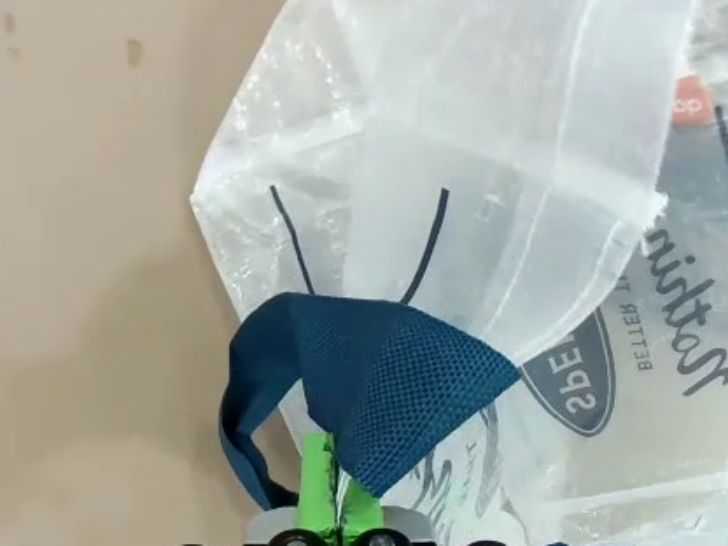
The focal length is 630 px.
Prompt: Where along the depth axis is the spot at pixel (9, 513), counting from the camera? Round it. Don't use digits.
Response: twenty-four centimetres

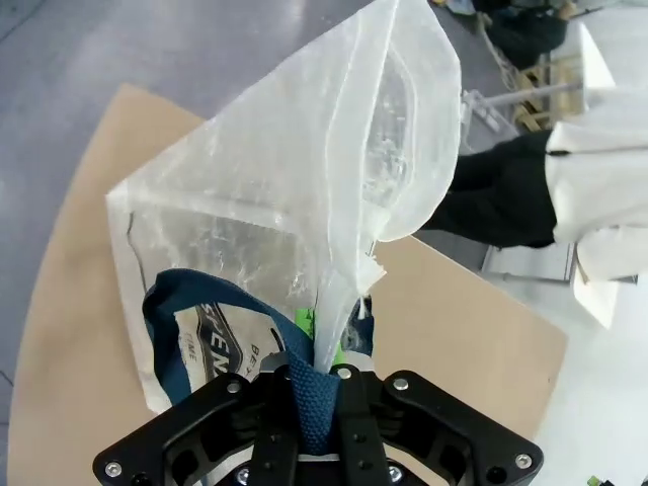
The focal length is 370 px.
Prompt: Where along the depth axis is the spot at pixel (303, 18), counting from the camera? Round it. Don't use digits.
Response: one hundred forty-four centimetres

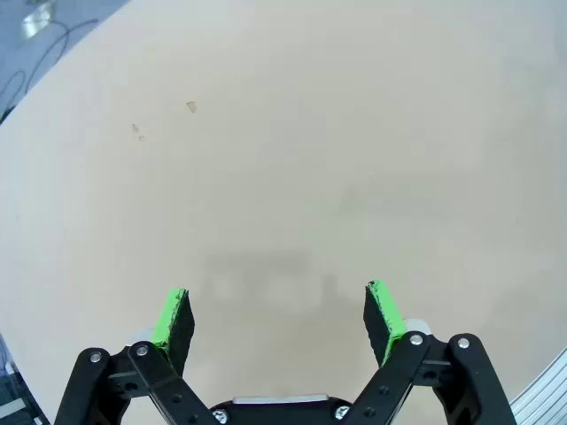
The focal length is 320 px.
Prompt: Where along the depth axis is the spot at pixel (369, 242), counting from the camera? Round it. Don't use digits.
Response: twenty-four centimetres

